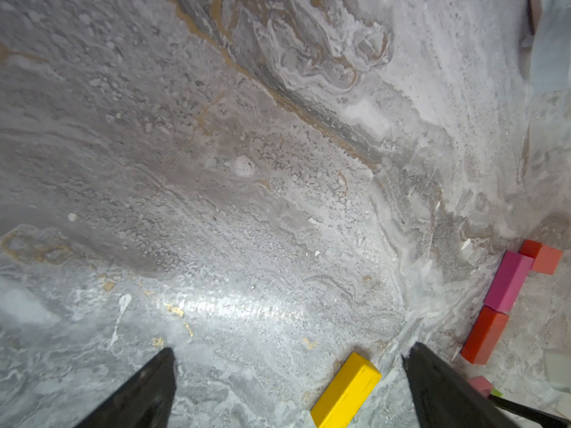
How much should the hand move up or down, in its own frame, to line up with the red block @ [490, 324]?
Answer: Down 123 millimetres.
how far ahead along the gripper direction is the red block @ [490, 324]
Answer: 119 millimetres.
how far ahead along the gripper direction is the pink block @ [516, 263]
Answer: 138 millimetres.
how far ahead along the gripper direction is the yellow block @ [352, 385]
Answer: 49 millimetres.
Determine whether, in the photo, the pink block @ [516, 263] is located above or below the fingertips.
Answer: Above.
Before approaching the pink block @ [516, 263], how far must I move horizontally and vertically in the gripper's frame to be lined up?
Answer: Right 230 millimetres, down 61 millimetres.
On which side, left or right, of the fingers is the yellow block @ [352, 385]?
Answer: Right.
